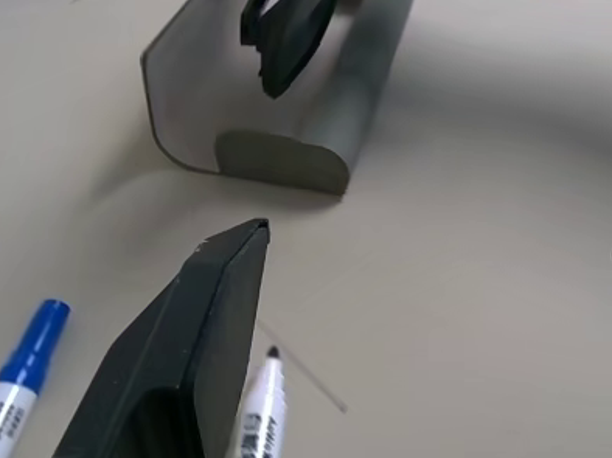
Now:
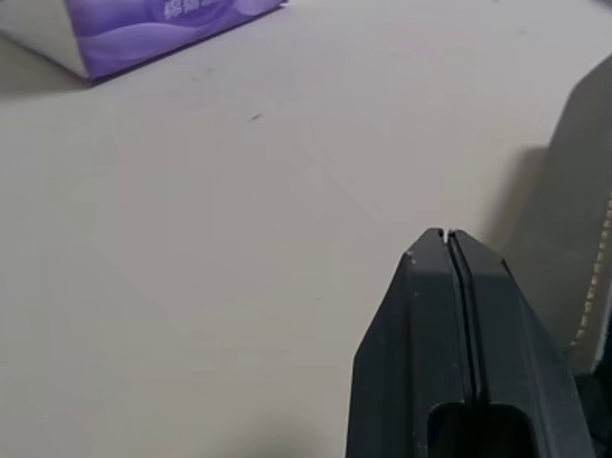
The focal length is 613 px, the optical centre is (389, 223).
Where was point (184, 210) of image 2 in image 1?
[28, 63]
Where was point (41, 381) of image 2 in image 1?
out of view
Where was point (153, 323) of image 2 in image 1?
[17, 124]
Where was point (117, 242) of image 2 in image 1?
out of view
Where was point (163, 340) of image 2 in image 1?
[26, 131]
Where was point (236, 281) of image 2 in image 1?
[69, 98]
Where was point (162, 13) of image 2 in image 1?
out of view
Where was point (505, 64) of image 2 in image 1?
out of view
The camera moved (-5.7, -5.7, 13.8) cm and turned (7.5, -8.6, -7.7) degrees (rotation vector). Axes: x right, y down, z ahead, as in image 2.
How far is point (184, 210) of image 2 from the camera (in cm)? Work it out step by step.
Match in image 1: (28, 63)
Lens distortion: small
Without the rotation = (28, 63) rotated by (-7.5, 8.6, 7.7) degrees = (167, 118)
Disparity in y = 118 - 210 = -92 px
Pixels from centre = 118 - 223 = -105 px
Depth = (focal length * move down - pixels from centre * move ahead) / disparity = (613 * (-5.7) - (-105) * 13.8) / (-92) = (-3494.1 - (-1449)) / (-92) = -2045.1 / (-92) = 22.2 cm
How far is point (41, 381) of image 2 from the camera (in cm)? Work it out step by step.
Match in image 1: out of view, so can't triangulate
Depth ~ 16.1 cm
